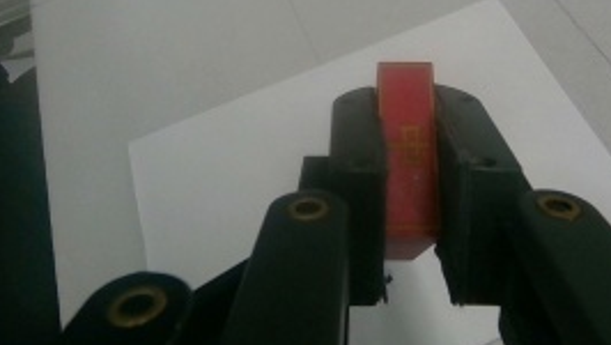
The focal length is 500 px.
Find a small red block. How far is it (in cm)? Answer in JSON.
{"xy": [405, 159], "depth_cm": 9.2}
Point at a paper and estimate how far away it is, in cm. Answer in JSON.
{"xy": [219, 159], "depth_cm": 17.4}
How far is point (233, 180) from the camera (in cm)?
17.0
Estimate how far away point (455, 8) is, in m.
0.193
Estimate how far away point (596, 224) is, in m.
0.067
